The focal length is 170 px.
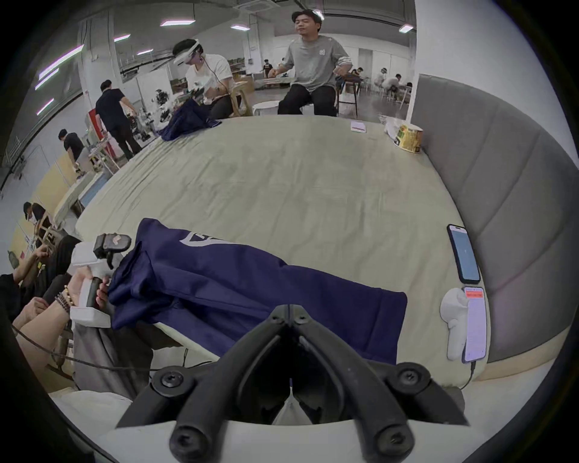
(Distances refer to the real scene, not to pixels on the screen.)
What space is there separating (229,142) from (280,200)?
0.484 meters

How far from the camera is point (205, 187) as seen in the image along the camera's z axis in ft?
1.537

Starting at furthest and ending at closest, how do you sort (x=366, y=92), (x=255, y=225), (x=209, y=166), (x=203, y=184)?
1. (x=366, y=92)
2. (x=209, y=166)
3. (x=203, y=184)
4. (x=255, y=225)

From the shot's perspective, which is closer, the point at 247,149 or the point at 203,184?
the point at 203,184

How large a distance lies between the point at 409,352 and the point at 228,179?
1.933 ft

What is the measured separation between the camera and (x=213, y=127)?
874 millimetres

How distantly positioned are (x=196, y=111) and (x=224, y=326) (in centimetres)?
122.8

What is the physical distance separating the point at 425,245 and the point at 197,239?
19.22 inches

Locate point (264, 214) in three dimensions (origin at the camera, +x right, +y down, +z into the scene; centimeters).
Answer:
(-5.6, -4.0, 38.2)

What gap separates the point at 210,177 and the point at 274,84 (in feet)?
25.431

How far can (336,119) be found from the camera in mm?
805

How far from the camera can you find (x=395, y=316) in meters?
0.214

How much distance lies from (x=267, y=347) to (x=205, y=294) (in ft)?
0.688

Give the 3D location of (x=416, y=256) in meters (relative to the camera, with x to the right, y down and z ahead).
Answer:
(0.260, 0.050, 0.288)

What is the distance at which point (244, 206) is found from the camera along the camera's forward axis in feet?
1.324

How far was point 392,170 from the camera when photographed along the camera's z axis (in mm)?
470

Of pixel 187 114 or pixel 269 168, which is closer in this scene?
pixel 269 168

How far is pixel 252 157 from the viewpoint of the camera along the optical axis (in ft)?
1.806

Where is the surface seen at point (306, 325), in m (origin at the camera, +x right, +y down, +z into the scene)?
(0.009, 0.048, 0.081)

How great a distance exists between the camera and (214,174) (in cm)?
50.6

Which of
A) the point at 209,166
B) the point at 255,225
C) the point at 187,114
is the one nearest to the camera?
the point at 255,225

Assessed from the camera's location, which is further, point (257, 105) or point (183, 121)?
point (257, 105)

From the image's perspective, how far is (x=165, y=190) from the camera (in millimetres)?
492
